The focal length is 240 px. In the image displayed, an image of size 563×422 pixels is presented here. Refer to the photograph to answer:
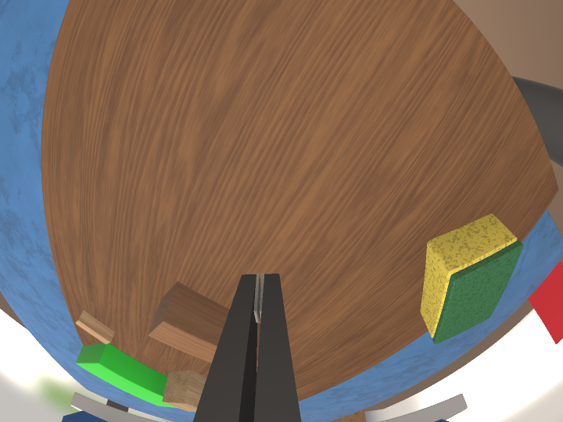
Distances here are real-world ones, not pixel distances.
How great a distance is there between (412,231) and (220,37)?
14.9 cm

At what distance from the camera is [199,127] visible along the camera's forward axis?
0.103m

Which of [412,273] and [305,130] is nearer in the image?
[305,130]

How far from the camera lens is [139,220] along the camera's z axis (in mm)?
130

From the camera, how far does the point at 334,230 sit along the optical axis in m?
0.136

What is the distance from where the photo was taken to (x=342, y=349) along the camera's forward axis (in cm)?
22.1

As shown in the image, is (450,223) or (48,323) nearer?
(450,223)

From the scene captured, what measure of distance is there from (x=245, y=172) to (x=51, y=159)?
0.132 m

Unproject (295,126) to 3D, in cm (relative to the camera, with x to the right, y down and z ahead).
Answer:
(0.6, -3.8, 10.4)

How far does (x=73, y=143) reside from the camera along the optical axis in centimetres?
10.1

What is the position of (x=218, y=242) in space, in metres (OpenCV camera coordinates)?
(-0.037, 0.019, 0.139)

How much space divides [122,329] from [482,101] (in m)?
0.365

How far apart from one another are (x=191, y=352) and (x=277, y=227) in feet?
0.385

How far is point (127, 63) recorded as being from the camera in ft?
0.272

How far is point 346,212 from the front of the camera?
12.9cm

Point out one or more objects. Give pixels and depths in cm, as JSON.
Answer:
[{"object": "box", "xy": [123, 372], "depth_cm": 22.7}, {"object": "sponge", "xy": [467, 276], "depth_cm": 10.7}, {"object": "block", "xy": [190, 322], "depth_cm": 14.2}]

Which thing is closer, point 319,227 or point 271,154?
point 271,154

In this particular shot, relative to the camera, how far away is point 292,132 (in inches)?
4.16
